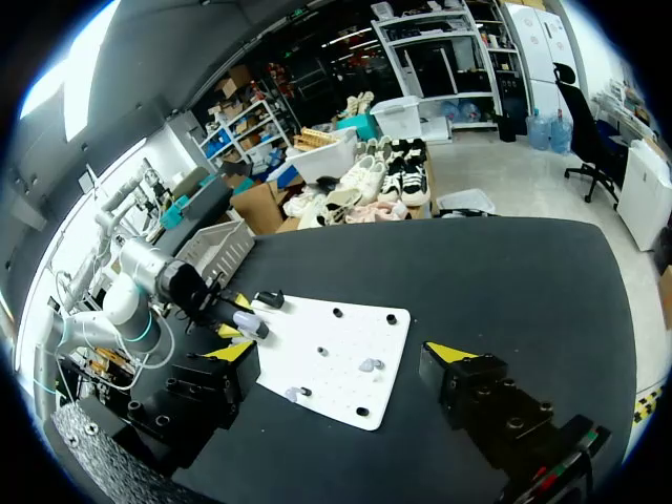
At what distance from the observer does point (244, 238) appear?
563mm

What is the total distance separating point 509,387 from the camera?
4.9 centimetres

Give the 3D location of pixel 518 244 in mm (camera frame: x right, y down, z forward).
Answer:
(276, -30, 263)

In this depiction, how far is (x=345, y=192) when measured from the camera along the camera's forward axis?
887mm

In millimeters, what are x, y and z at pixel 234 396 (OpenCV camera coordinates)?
(-42, 52, 68)

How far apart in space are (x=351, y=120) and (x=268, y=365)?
57.29 inches

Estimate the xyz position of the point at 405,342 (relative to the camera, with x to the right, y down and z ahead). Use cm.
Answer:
(8.1, 9.8, 25.4)

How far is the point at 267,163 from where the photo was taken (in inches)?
128.12

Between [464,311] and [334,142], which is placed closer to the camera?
[464,311]

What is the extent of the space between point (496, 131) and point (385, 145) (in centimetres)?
226.4

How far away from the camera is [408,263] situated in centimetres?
33.4

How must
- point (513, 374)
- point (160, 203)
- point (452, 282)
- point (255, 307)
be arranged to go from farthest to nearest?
point (160, 203), point (255, 307), point (452, 282), point (513, 374)

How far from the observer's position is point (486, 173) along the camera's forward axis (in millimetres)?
1545

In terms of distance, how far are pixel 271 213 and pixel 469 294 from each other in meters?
1.597

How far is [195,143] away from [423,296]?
5636 mm

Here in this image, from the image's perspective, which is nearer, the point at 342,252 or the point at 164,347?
the point at 342,252

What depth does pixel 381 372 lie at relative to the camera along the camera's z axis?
23.4 centimetres

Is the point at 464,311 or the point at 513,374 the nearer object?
the point at 513,374

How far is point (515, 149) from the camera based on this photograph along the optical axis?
5.297 feet

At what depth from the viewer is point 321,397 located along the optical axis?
240 millimetres

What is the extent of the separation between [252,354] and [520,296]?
0.302 metres

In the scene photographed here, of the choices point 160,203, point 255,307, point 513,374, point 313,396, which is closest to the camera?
point 513,374

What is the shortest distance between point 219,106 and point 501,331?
4.476 meters
